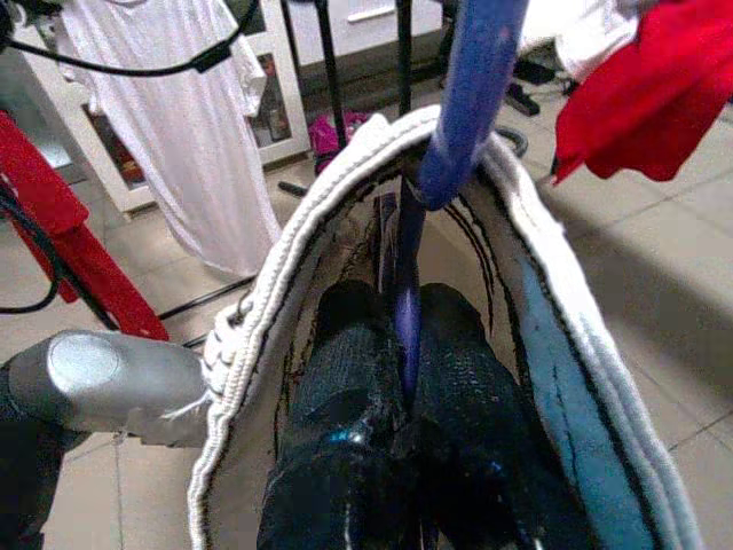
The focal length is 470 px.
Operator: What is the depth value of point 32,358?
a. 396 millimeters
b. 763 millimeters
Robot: a.
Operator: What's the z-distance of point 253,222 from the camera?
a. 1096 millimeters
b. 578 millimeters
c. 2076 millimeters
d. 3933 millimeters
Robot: a.
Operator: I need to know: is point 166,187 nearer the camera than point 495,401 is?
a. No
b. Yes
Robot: a.
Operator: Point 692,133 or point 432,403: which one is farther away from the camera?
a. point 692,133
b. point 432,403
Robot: a.
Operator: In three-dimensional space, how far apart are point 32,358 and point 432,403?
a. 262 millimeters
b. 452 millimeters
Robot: b.
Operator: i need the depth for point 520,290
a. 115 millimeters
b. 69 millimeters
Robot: b.
